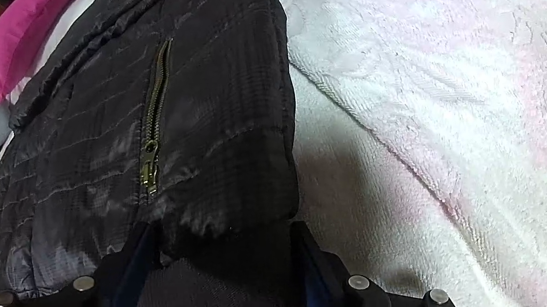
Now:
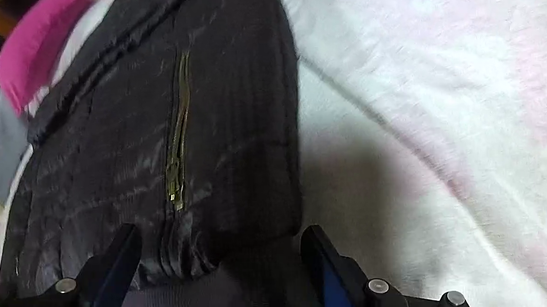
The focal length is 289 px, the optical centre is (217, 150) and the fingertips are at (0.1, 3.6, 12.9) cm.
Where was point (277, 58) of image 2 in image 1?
[273, 43]
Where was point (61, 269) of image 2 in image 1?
[30, 254]
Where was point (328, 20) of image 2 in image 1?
[319, 20]
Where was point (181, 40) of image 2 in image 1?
[167, 26]
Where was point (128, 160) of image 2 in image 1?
[105, 145]
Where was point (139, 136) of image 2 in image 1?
[116, 120]
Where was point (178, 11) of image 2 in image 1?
out of view
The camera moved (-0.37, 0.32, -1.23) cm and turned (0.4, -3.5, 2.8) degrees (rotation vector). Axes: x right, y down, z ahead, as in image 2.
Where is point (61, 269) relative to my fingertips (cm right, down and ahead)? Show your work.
Same point in image 1: (30, 254)
Lens distortion: too large to triangulate
Depth ≈ 20.2 cm
Right of the camera ≈ -13.2 cm
Down from the camera ≈ 10.0 cm
Offset = (right, down, depth) − fingertips = (-13.2, 10.0, 20.2) − (0.1, 3.6, 12.9) = (-13.3, 6.4, 7.3) cm
Between the fingers? no
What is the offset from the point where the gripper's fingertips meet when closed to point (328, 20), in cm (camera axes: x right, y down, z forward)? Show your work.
Same point in image 1: (319, 20)
Lens distortion: too large to triangulate
Depth ≈ 16.0 cm
Right of the camera ≈ 7.0 cm
Down from the camera ≈ -8.2 cm
Offset = (right, down, depth) − fingertips = (7.0, -8.2, 16.0) − (0.1, 3.6, 12.9) = (6.9, -11.8, 3.1) cm
Between the fingers? no
